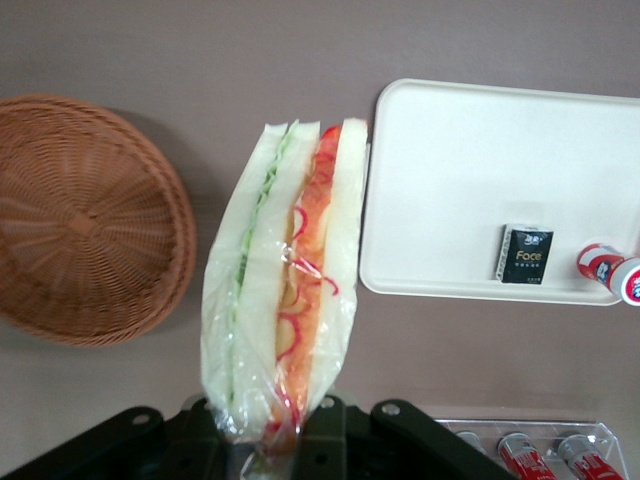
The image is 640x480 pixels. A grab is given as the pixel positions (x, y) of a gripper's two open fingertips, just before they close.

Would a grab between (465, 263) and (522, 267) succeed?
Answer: No

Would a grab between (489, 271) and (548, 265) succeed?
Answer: Yes

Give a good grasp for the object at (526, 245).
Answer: [[494, 252], [551, 255]]

